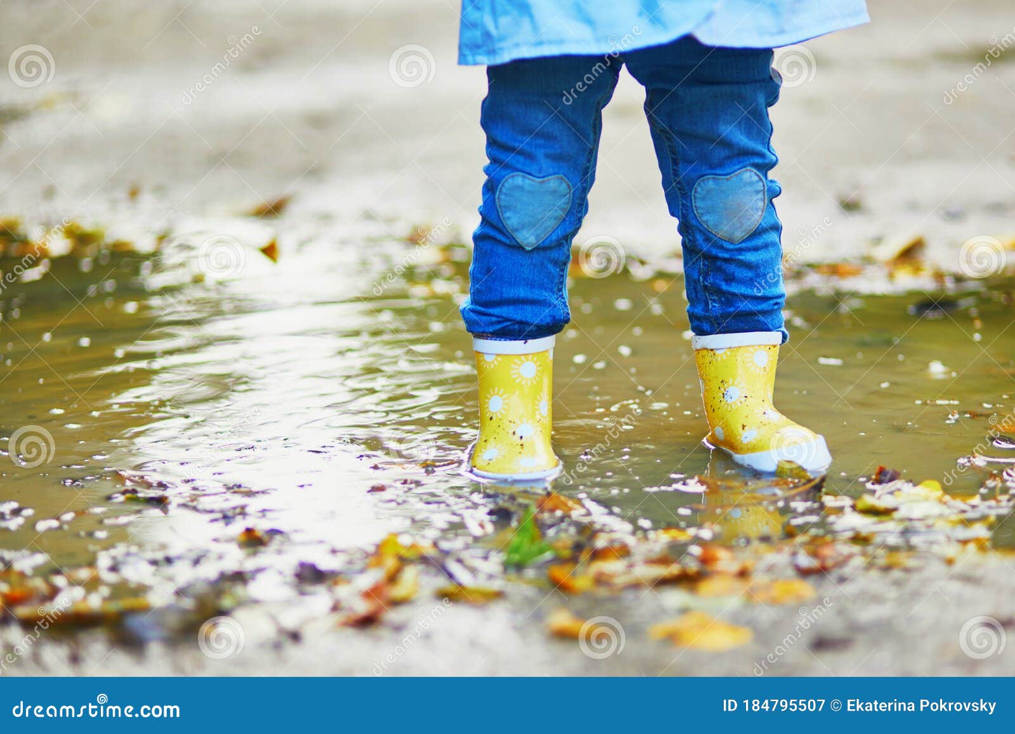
The white boot sole at (771, 458) appears at a camera distance of 1.7 meters.
Straight-line distance, the white boot sole at (771, 458) to the spot at (550, 148): 0.4 meters.
The distance from the camera to the spot at (311, 503) is 1.7 meters.
Looking through the camera, the blue jeans at (690, 165) is about 1.7 meters away.
The Euclidean distance from the blue jeans at (690, 165) to the yellow rain boot at (515, 410) measures 0.3 meters.
Seen from the camera, the yellow rain boot at (515, 410) lies at a depth of 1.7 meters.
The depth of the spot at (550, 148) is 1.7 meters.
